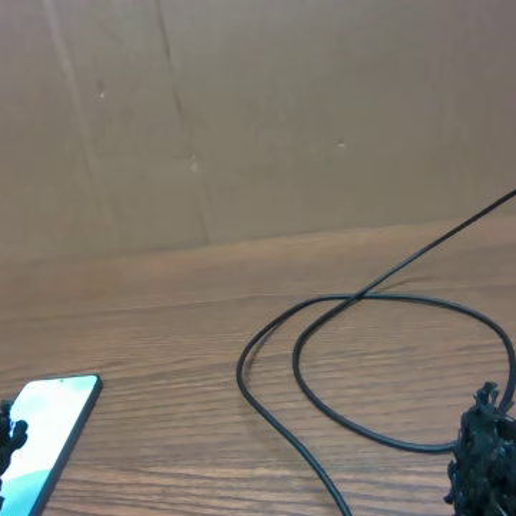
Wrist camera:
What's the remaining forward stroke to the phone? Use cm.
23.6

Which way should I jog the tool to line it up with the phone, left or right?
left

